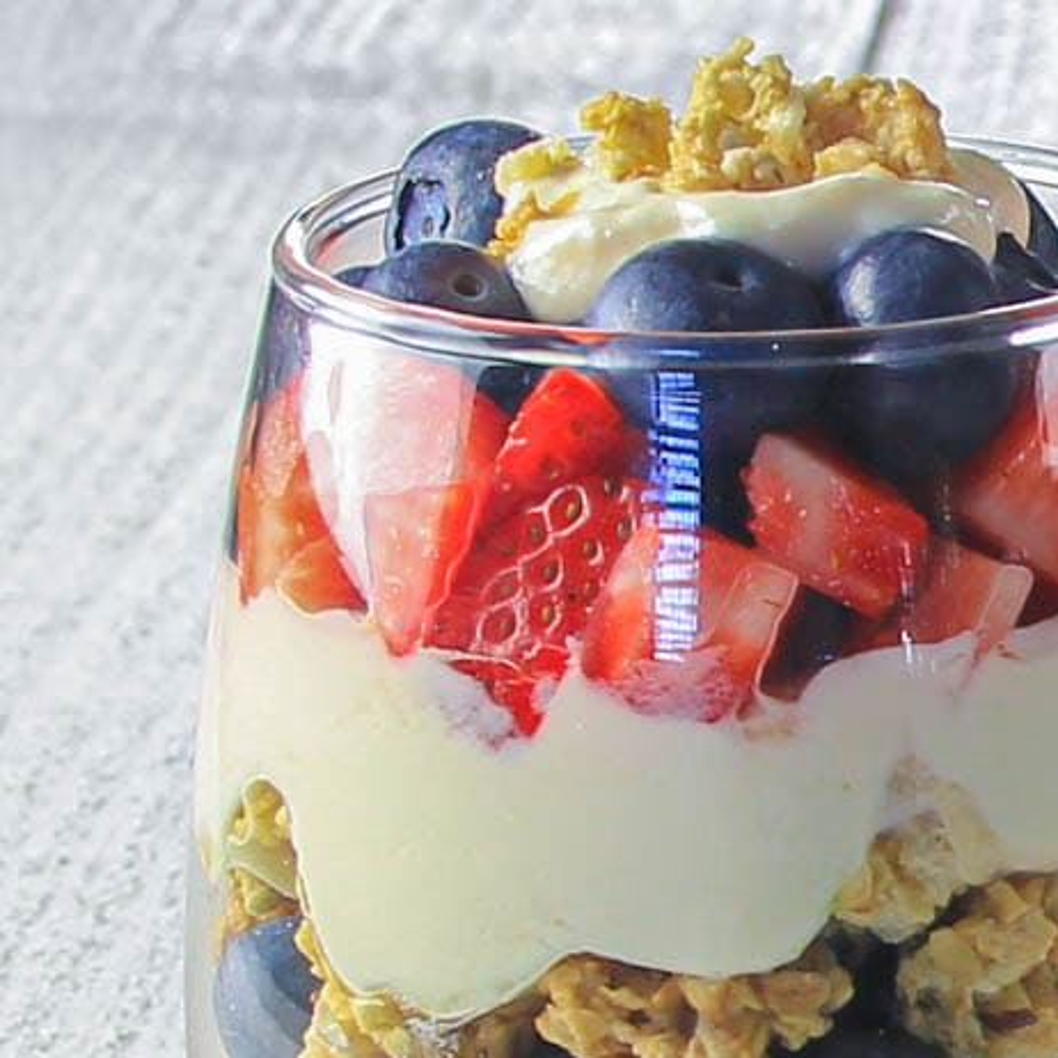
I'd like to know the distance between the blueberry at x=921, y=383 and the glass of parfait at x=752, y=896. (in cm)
Around 3.8cm, point to point.
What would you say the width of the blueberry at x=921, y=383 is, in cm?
Maybe 1.7cm.
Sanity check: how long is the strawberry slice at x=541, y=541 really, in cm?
Around 2.3cm long.
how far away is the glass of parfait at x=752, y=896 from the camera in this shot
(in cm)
Estimated at 35.3cm.
